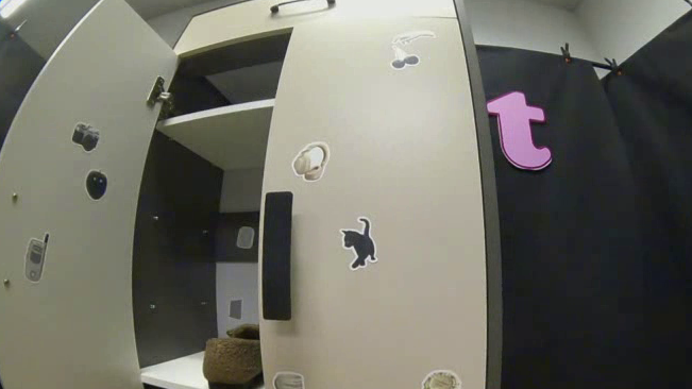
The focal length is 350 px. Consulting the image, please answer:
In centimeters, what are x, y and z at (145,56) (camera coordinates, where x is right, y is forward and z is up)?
(-35.3, 46.7, 28.1)

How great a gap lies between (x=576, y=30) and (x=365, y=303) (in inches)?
89.23

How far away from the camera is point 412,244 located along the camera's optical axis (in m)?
0.361

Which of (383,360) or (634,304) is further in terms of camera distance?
(634,304)

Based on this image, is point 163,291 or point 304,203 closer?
point 304,203

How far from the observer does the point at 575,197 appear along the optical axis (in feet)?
2.610

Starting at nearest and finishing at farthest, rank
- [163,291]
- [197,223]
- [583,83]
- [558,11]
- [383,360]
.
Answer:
[383,360] < [163,291] < [197,223] < [583,83] < [558,11]

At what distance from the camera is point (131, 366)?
386 mm

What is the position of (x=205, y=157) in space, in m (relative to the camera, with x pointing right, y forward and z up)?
(-0.308, 0.701, 0.099)

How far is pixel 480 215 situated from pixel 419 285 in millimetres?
114

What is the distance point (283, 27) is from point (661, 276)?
1104 millimetres

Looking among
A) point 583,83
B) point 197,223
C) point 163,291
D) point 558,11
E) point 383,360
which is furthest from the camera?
point 558,11

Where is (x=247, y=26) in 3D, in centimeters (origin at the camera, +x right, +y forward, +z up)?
(-19.8, 55.7, 36.8)

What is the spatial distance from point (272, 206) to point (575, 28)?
2.267 m

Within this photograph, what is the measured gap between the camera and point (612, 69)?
35.58 inches

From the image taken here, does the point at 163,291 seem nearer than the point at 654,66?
Yes

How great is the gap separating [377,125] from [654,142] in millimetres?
907

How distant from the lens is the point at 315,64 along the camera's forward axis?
474 mm

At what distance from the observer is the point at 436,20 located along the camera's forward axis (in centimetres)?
47.5

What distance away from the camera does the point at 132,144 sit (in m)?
0.464

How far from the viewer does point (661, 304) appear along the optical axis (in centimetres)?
55.9

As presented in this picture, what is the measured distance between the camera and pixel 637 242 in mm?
687

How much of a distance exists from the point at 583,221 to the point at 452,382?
72.3 cm
